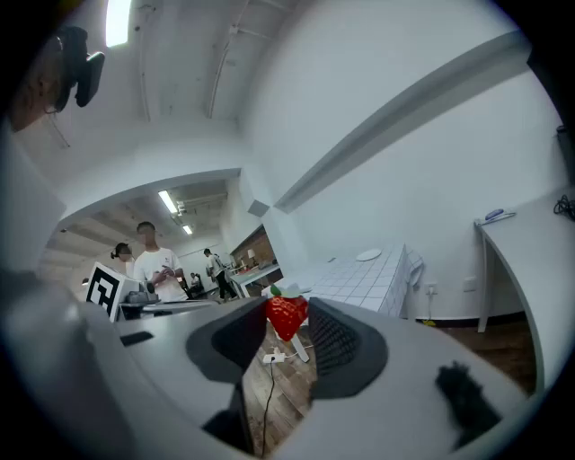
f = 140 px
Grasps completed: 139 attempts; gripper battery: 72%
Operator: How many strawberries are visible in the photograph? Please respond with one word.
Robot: One
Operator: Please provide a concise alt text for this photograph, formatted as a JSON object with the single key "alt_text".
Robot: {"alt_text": "Wide-angle view of a gripper holding a red strawberry in a white-walled room, with people in the background"}
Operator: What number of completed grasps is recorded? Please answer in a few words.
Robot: 139 attempts
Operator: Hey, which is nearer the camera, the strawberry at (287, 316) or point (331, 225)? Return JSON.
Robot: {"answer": "strawberry at (287, 316)"}
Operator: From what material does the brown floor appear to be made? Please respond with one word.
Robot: Wood
